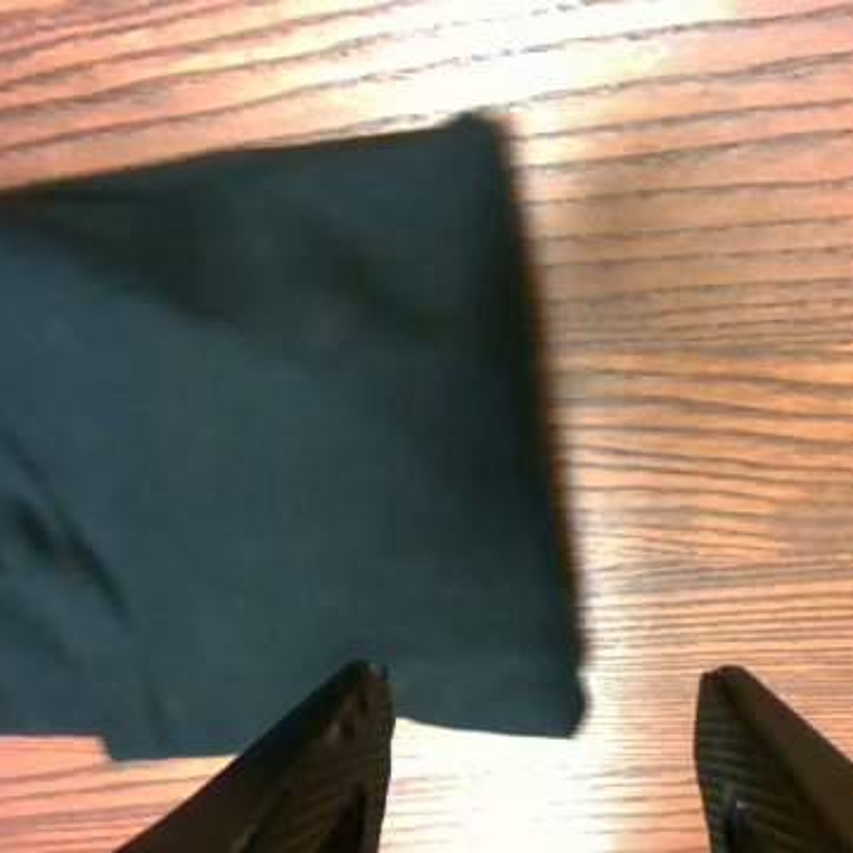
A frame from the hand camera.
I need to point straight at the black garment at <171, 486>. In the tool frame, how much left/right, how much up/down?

left 123 millimeters; down 53 millimeters

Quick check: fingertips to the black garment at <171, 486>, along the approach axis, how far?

149 millimeters

